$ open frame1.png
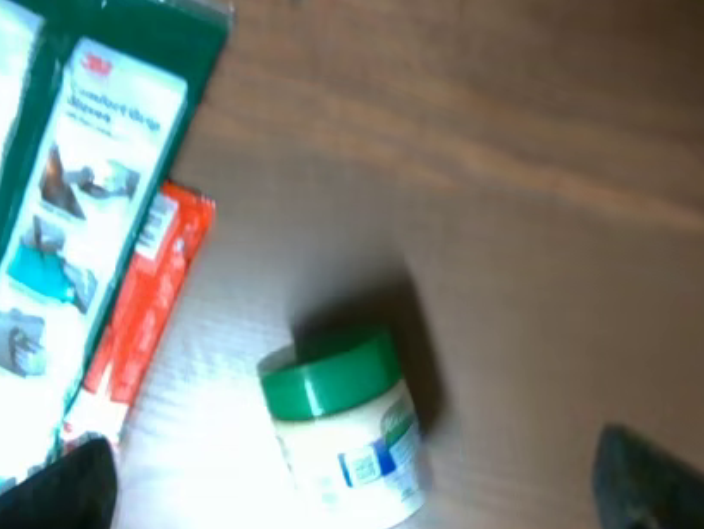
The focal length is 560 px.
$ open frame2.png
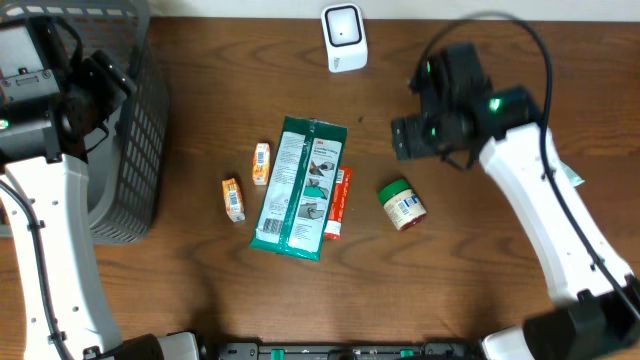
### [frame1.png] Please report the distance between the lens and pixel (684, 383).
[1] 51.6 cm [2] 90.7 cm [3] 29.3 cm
[3]

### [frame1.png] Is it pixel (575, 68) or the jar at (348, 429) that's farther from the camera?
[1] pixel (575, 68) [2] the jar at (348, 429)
[1]

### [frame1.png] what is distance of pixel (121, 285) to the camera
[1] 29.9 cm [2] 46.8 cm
[1]

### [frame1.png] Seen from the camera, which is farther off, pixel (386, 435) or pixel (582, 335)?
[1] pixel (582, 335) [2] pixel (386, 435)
[1]

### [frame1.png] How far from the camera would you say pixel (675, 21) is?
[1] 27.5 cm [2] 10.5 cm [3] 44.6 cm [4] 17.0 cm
[1]

